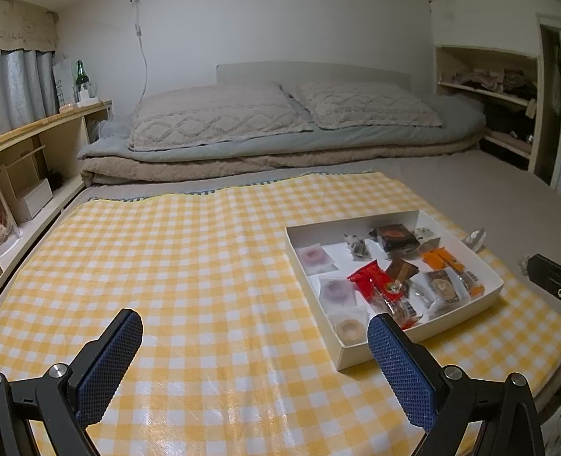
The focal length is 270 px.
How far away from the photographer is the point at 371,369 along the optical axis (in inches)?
10.59

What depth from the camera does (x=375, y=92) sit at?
44.26 inches

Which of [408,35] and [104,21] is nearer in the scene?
[104,21]

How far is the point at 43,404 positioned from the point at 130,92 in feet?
4.697

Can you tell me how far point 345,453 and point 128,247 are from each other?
509mm

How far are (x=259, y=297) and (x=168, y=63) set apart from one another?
1.236m

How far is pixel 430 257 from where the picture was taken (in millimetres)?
446

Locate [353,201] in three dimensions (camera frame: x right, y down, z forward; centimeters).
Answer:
(17.9, -6.5, 65.5)

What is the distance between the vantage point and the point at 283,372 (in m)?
0.275

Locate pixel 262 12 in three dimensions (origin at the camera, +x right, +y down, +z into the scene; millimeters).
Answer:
(-51, -1071, 1055)

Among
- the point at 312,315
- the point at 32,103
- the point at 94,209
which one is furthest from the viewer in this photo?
the point at 32,103

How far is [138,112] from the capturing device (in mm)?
977

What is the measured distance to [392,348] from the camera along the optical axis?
0.089 m

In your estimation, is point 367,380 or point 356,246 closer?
point 367,380

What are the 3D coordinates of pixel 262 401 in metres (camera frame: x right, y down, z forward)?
(-0.013, 0.179, 0.242)

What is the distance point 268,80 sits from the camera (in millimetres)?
1237

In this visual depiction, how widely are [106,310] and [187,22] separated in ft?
4.303

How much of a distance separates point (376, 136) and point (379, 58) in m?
0.726

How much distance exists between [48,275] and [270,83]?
1.202 metres

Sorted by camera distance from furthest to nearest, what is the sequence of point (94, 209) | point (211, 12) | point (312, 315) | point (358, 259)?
1. point (211, 12)
2. point (94, 209)
3. point (358, 259)
4. point (312, 315)

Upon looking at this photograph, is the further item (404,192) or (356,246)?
(404,192)

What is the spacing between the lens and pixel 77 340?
0.274 m

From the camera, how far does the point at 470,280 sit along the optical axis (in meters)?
0.381
